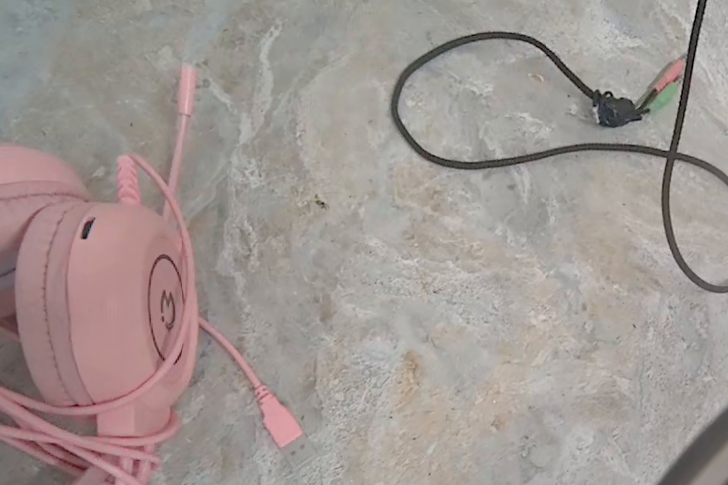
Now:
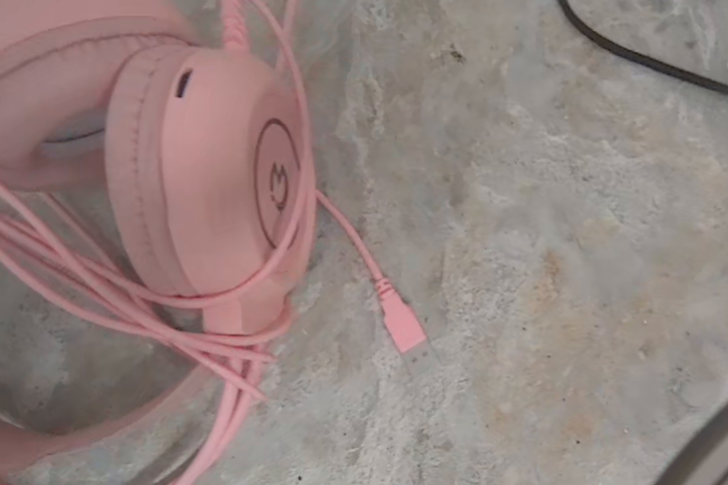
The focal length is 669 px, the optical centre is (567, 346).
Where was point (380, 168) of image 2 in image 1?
[255, 295]
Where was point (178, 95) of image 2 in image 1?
[82, 237]
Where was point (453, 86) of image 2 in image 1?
[318, 227]
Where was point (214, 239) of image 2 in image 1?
[112, 350]
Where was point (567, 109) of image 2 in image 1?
[416, 238]
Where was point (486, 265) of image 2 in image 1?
[353, 368]
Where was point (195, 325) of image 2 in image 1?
[89, 431]
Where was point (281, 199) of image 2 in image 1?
[169, 321]
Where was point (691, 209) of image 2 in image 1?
[524, 309]
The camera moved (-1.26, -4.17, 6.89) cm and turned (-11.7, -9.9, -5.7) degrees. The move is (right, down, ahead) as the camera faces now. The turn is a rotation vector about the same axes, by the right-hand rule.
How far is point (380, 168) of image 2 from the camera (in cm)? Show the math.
Match in image 1: (255, 295)
Lens distortion: small, but non-square pixels can throw off triangulation
Depth ≈ 34.2 cm
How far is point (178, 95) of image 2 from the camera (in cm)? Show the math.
Match in image 1: (82, 237)
Lens distortion: small, but non-square pixels can throw off triangulation
Depth ≈ 24.1 cm
